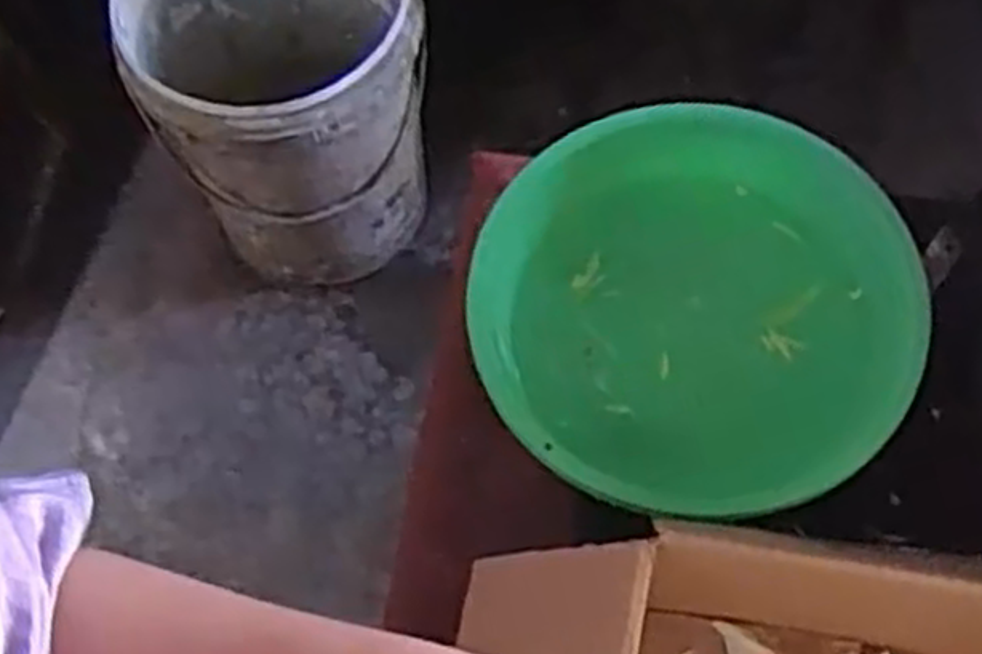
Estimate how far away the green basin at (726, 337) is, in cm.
61.8
